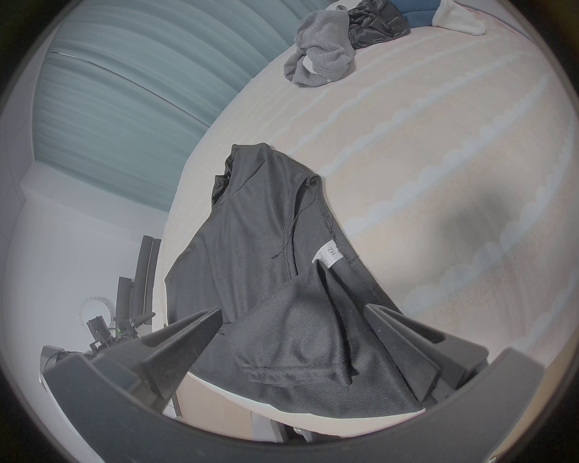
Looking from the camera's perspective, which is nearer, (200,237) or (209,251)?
(209,251)

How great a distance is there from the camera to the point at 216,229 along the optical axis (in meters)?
0.30

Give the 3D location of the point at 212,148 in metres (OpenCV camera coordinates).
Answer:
(-0.350, -0.378, 0.613)

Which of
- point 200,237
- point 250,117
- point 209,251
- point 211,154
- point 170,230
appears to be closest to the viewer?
point 209,251

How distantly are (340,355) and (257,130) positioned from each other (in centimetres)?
42.4

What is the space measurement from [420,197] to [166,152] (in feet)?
6.49

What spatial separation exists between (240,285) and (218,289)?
0.225ft

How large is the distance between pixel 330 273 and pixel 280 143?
228mm

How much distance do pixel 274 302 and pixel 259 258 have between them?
6.3cm

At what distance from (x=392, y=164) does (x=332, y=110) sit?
0.453ft

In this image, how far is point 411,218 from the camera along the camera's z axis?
0.11 metres

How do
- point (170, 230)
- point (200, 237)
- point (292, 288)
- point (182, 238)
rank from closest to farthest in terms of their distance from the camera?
point (292, 288) → point (200, 237) → point (182, 238) → point (170, 230)

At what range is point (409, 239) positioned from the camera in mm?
103

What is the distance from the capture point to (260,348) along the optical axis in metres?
0.14

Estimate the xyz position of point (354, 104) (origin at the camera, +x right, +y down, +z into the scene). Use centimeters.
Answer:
(9.0, -17.7, 17.0)

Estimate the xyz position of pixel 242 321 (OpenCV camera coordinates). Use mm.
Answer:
(-55, 106, 166)

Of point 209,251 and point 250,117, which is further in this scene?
point 250,117

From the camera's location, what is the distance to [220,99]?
1014mm

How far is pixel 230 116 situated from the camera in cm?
64.0

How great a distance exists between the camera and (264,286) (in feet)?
0.58

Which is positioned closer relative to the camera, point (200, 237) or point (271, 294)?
point (271, 294)

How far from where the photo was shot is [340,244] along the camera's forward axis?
0.445 ft

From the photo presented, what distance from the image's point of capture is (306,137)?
8.27 inches
